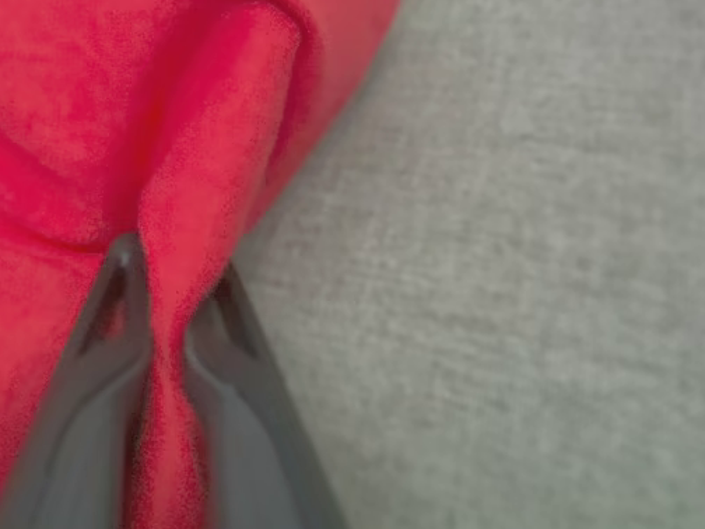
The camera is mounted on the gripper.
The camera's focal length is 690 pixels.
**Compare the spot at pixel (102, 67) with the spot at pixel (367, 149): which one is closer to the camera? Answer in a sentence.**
The spot at pixel (102, 67) is nearer the lens.

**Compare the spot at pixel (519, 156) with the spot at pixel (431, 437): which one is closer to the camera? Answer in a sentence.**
The spot at pixel (431, 437) is nearer the lens.

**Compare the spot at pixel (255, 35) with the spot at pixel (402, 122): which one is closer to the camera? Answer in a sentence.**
The spot at pixel (255, 35) is nearer the lens.

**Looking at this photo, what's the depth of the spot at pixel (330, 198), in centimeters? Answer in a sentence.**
It's roughly 10.5 cm from the lens.

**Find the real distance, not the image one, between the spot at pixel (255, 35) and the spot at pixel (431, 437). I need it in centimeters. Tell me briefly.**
~5.3 cm

